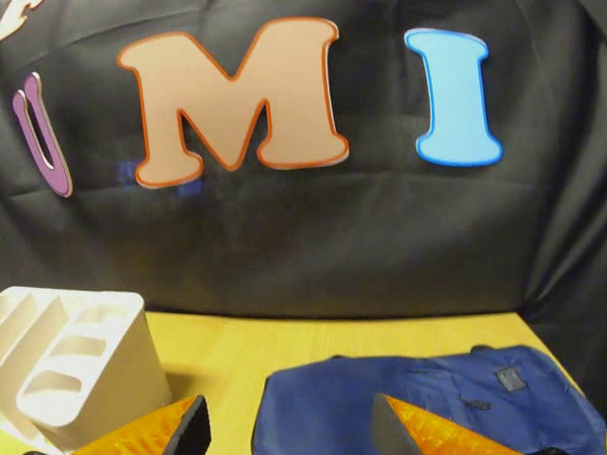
> In this image, is the yellow table seen at (253, 351) over 0.3 metres away from the camera?
yes
> Straight-line distance, the yellow table seen at (253, 351) to the white bookshelf seen at (71, 371) (m)?
0.332
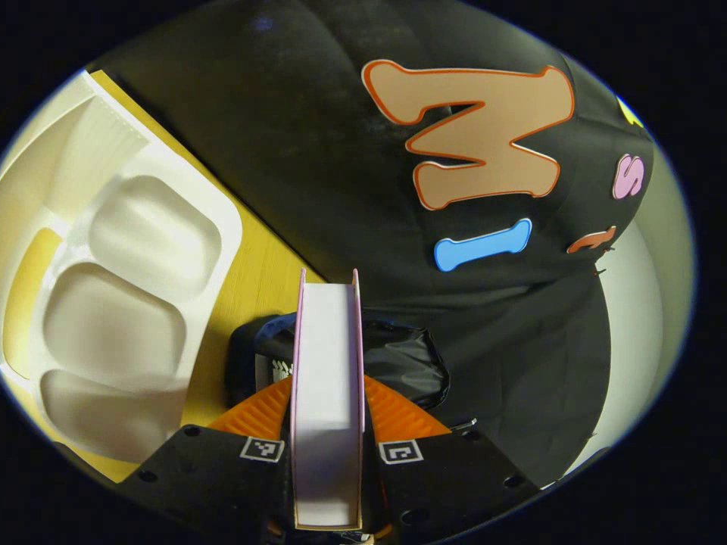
> In this image, is the schoolbag seen at (406, 359) over 0.2 metres away from the camera?
yes
> Straight-line distance, the schoolbag seen at (406, 359) to the book seen at (328, 378) (m)?
0.319
